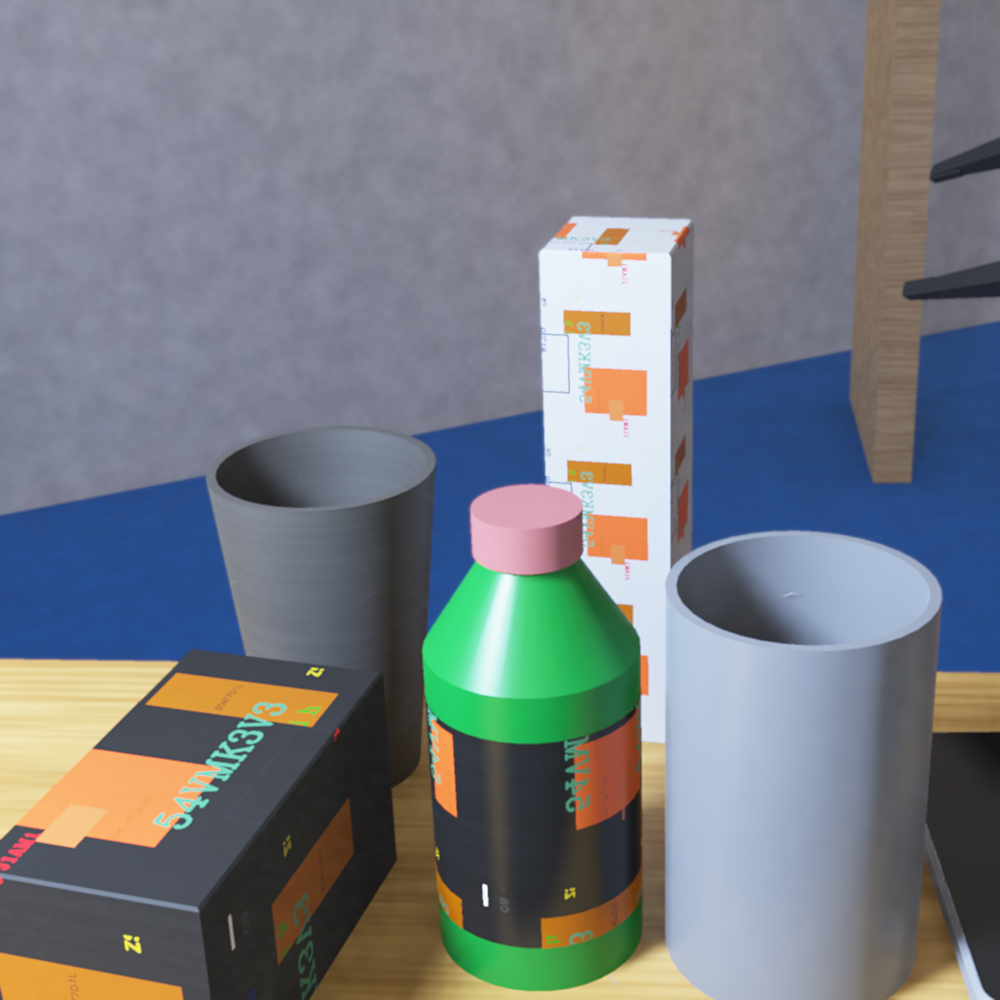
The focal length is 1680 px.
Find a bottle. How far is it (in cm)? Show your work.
Location: (535, 754)
Edges: (428, 740), (641, 736)
Apparent size = √((641 − 428)² + (740 − 736)²) = 213 px
Real size ≈ 5.9 cm
Depth = focal length × real size / apparent size = 1680 × 5.9 / 213 = 46.5 cm
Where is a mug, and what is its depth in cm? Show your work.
Location: (797, 764)
Edges: (665, 765), (929, 765)
Apparent size = 929 − 665 = 264 px
Real size ≈ 7.0 cm
Depth = focal length × real size / apparent size = 1680 × 7.0 / 264 = 44.5 cm
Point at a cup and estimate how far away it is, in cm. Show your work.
Location: (334, 558)
Edges: (233, 599), (427, 609)
Apparent size = √((427 − 233)² + (609 − 599)²) = 194 px
Real size ≈ 6.4 cm
Depth = focal length × real size / apparent size = 1680 × 6.4 / 194 = 55.4 cm
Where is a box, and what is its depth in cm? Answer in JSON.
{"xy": [624, 411], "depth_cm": 54.8}
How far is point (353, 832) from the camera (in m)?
0.495
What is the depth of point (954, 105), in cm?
359.1
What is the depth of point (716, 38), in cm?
329.6
